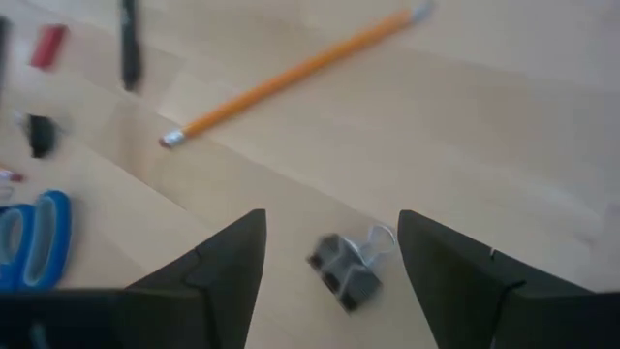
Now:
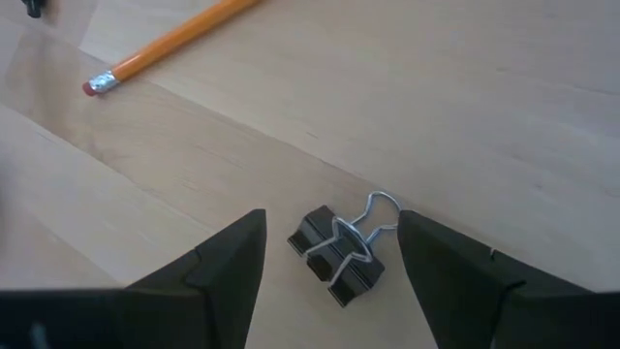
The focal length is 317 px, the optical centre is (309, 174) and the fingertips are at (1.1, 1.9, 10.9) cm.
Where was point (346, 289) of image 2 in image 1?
[349, 298]
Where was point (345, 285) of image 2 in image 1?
[348, 295]
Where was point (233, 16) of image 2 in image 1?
[277, 93]
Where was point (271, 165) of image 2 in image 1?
[298, 203]
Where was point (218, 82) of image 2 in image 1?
[262, 141]
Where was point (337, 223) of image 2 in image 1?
[342, 241]
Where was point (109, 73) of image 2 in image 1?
[179, 131]
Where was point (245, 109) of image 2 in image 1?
[282, 161]
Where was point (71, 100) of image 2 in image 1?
[148, 151]
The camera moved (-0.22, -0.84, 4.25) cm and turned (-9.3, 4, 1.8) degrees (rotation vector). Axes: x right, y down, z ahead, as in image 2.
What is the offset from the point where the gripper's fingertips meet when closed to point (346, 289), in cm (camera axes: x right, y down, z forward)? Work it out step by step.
Match in image 1: (349, 298)
Lens distortion: small
Without the rotation = (349, 298) rotated by (9.3, -4, -1.8) degrees = (328, 240)
Parallax in y = 240 − 289 = -49 px
Pixels from centre = 240 − 174 = 66 px
Depth = (focal length × move down − pixels from centre × move ahead) / parallax = (317 × (-0.84) − 66 × 4.25) / (-49) = (-266.28 − 280.5) / (-49) = -546.78 / (-49) = 11.2 cm
Right of the camera = (x − centre x) × depth / focal length = (346 − 309) × 11.2 / 317 = 1.3 cm
Down from the camera = (y − centre y) × depth / focal length = (289 − 174) × 11.2 / 317 = 4.1 cm
From the fingertips = (right, down, depth) − fingertips = (1.3, 4.1, 11.2) − (1.1, 1.9, 10.9) = (0.2, 2.2, 0.3) cm
Would the fingertips close on that exact spot? no
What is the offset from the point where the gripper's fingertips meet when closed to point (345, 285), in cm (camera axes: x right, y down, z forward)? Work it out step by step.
Match in image 1: (348, 295)
Lens distortion: small
Without the rotation = (348, 295) rotated by (9.3, -4, -1.8) degrees = (327, 238)
Parallax in y = 238 − 285 = -47 px
Pixels from centre = 238 − 174 = 64 px
Depth = (focal length × move down − pixels from centre × move ahead) / parallax = (317 × (-0.84) − 64 × 4.25) / (-47) = (-266.28 − 272) / (-47) = -538.28 / (-47) = 11.5 cm
Right of the camera = (x − centre x) × depth / focal length = (345 − 309) × 11.5 / 317 = 1.3 cm
Down from the camera = (y − centre y) × depth / focal length = (285 − 174) × 11.5 / 317 = 4.0 cm
From the fingertips = (right, down, depth) − fingertips = (1.3, 4.0, 11.5) − (1.1, 1.9, 10.9) = (0.2, 2.1, 0.6) cm
Would the fingertips close on that exact spot? no
